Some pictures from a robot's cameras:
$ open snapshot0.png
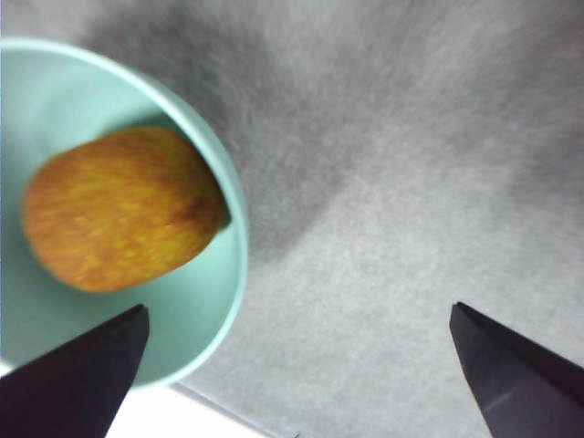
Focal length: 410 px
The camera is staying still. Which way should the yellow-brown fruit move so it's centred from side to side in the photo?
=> Right.
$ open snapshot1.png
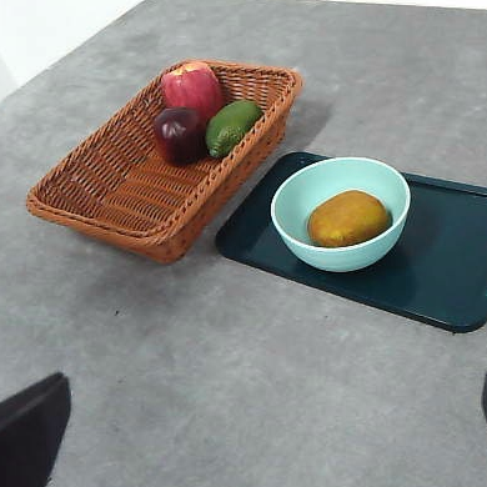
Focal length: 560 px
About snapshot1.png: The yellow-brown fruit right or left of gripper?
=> Right.
